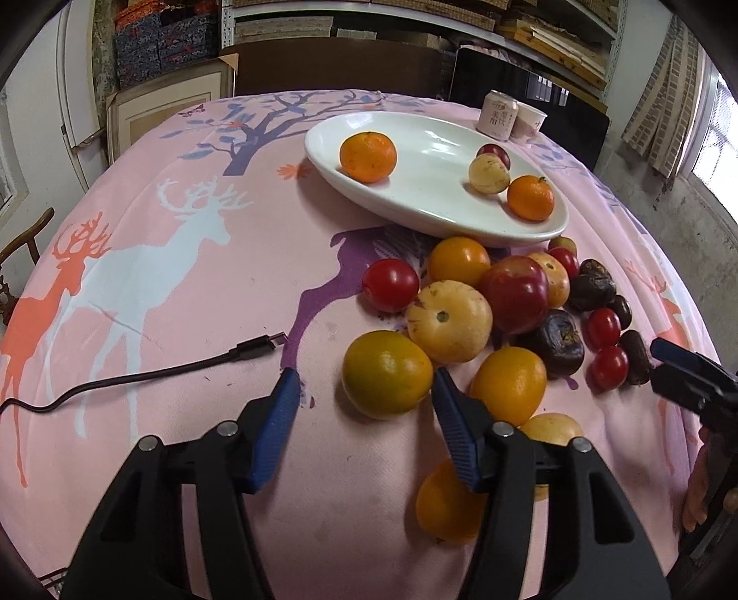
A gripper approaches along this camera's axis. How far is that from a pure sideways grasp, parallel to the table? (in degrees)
Approximately 51 deg.
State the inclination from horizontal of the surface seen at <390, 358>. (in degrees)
Approximately 7 deg.
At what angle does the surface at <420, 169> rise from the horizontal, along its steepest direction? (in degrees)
Approximately 2 deg.
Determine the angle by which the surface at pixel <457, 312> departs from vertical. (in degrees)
Approximately 58 deg.
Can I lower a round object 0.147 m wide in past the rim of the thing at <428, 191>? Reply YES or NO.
YES.
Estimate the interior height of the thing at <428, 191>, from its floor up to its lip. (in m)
Approximately 0.031 m.
